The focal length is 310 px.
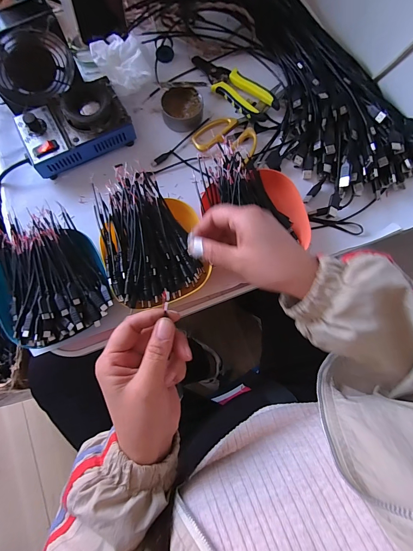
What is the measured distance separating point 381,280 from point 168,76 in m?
0.464

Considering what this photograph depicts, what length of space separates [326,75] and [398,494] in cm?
53.3

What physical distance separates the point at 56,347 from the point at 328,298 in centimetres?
33.4

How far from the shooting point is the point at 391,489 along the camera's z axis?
7.82 inches

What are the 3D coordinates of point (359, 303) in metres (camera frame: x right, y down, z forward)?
(0.128, 0.023, 0.257)

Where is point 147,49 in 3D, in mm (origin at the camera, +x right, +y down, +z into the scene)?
(-89, -344, 469)

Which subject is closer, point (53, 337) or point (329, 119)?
point (53, 337)

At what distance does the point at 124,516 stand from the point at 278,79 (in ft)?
1.930

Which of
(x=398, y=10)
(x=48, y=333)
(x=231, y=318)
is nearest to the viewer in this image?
(x=48, y=333)

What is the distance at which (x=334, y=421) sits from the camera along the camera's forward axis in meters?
0.267

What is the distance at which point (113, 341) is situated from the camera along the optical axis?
10.60 inches

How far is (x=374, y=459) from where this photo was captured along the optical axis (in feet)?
0.722

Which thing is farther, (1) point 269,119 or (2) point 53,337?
(1) point 269,119

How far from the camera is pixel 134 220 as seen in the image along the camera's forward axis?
0.388m

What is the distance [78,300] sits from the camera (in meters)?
0.375

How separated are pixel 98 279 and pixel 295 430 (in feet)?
0.918

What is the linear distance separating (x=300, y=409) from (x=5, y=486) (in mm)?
879

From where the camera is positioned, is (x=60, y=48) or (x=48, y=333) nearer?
(x=48, y=333)

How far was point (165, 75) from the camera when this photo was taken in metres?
0.505

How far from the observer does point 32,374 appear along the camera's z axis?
0.501 metres

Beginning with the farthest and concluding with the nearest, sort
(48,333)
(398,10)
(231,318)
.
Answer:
1. (231,318)
2. (398,10)
3. (48,333)

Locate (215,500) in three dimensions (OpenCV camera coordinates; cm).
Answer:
(0.7, 18.1, 24.8)

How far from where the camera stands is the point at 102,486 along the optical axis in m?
0.252
